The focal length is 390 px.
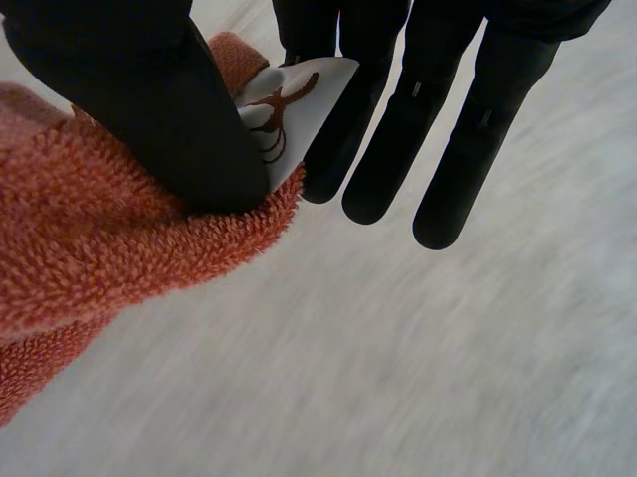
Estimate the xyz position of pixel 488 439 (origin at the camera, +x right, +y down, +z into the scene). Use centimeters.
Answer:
(22.7, 26.9, 51.0)

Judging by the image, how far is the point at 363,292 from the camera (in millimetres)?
528

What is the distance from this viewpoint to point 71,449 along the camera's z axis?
0.45m

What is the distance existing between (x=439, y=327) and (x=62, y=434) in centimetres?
48.1

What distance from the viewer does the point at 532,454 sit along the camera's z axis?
1.674 feet

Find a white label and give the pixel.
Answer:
(290, 110)

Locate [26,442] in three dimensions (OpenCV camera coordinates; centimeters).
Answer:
(-32.9, 23.7, 44.4)

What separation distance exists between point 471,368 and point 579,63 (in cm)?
48.2

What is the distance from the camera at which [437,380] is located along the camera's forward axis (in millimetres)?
520

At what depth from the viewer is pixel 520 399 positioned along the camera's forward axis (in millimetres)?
523

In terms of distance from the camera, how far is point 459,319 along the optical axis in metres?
0.54

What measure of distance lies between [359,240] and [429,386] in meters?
0.21

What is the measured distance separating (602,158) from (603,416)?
1.191 ft

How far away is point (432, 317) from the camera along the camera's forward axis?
1.752ft

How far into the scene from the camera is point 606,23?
23.31 inches

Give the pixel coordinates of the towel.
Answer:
(91, 249)
